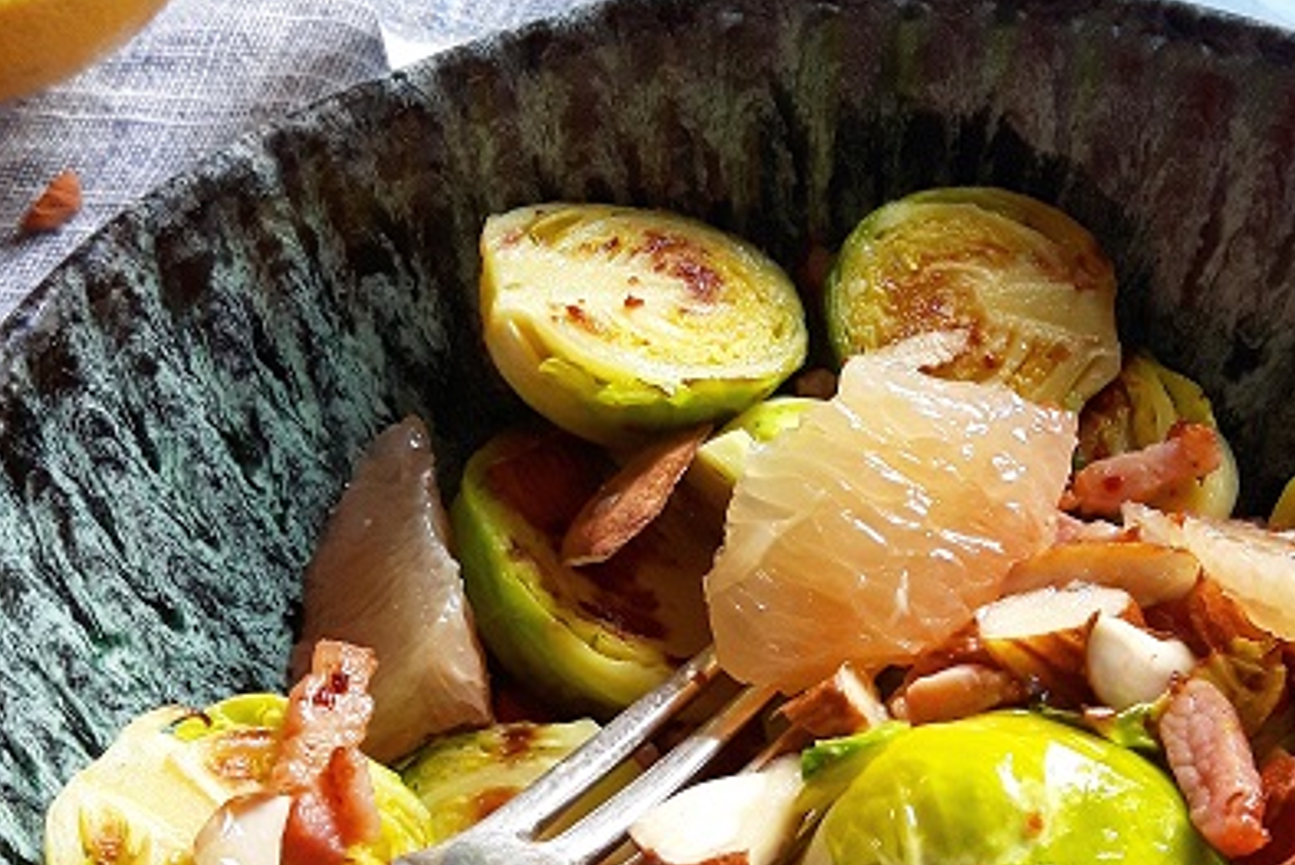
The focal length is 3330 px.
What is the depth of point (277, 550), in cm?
32.5
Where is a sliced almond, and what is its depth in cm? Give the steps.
Location: (724, 823)
Opposite edges: (649, 856), (800, 794)
Apparent span = √((800 - 649)² + (856 - 794)²) = 163 px
Real span ≈ 1.4 cm
Depth = focal length · real span / apparent span = 3330 · 1.4 / 163 = 28.6 cm
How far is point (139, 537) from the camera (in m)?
0.309
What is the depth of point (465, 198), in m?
0.330
